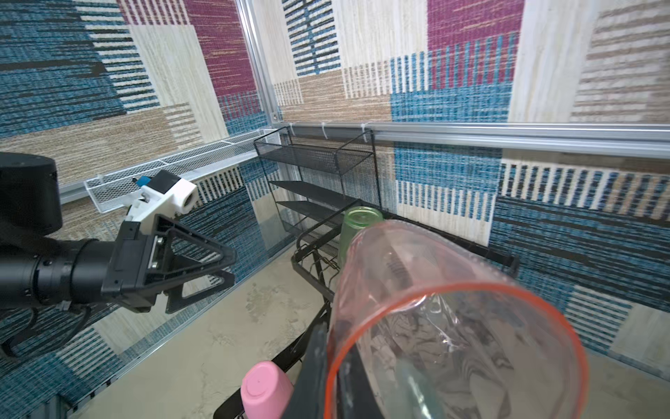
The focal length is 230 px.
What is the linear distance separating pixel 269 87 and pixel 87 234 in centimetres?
57.5

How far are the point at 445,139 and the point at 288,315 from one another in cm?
52.0

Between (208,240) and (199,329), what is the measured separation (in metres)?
0.518

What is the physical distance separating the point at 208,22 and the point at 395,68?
506 millimetres

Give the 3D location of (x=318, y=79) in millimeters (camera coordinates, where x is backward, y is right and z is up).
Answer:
(-609, -34, 308)

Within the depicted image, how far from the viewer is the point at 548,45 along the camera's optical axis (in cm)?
32.4

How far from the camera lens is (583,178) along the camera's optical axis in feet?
1.197

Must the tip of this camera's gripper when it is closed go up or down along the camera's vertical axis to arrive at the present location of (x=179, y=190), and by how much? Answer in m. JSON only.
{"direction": "up", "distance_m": 0.069}

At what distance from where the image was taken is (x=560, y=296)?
452 millimetres

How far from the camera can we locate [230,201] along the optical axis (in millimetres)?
745

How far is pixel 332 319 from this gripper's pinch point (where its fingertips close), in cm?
0.8

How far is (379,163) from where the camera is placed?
60.9 cm

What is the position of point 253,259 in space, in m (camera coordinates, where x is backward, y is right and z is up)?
(-0.850, -0.279, -0.177)

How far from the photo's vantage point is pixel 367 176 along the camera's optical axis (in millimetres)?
651

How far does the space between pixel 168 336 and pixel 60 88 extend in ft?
1.973

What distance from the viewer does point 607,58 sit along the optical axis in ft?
0.977

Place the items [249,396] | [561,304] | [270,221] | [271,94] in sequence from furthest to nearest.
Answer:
[270,221]
[271,94]
[561,304]
[249,396]

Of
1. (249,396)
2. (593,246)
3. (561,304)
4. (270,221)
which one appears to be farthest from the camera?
(270,221)

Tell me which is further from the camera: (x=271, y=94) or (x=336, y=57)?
(x=271, y=94)

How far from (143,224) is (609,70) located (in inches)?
22.32

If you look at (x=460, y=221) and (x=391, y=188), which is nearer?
(x=460, y=221)

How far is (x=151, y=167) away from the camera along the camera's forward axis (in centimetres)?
55.1

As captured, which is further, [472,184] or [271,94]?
[271,94]

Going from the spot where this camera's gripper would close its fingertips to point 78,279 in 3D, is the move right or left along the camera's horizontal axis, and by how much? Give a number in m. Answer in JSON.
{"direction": "left", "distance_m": 0.215}

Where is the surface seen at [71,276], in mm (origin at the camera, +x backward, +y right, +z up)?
(-199, -220, -55)

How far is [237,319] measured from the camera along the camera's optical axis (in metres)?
0.626

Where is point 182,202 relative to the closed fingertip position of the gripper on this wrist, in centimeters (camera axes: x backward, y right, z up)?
(-18.8, -17.8, 5.5)
